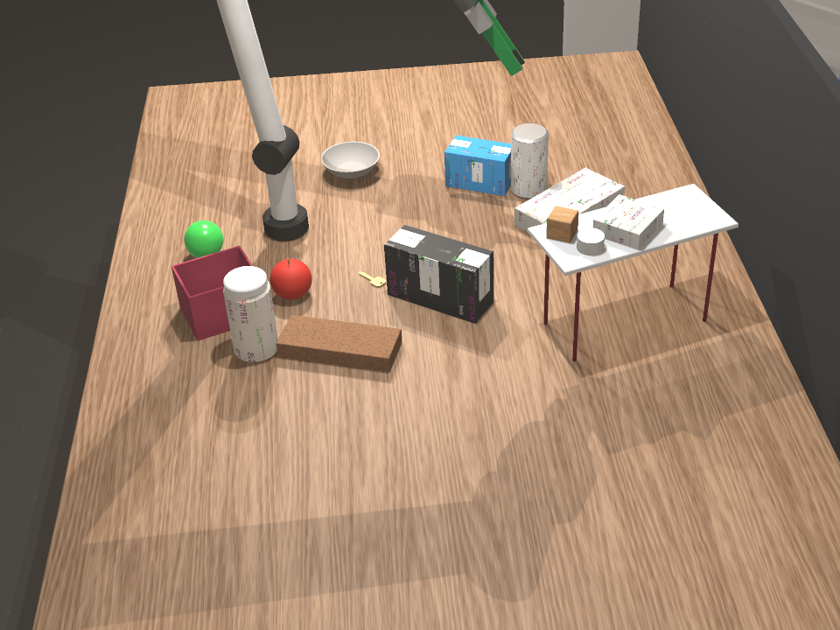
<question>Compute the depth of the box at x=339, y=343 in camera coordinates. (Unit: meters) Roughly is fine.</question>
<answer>1.8 m.</answer>
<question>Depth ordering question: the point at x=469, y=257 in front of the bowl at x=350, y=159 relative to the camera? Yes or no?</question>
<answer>Yes.</answer>
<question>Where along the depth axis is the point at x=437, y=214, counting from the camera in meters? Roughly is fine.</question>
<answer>2.1 m.</answer>
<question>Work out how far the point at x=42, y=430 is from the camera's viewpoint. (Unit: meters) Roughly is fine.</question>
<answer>2.6 m.</answer>
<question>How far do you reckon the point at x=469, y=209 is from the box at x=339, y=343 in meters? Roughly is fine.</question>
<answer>0.5 m.</answer>
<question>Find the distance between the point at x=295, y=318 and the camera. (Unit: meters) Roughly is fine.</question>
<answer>1.9 m.</answer>
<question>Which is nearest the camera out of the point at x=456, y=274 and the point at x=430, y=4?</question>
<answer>The point at x=456, y=274.</answer>
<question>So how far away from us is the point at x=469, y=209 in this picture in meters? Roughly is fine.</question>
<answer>2.2 m.</answer>
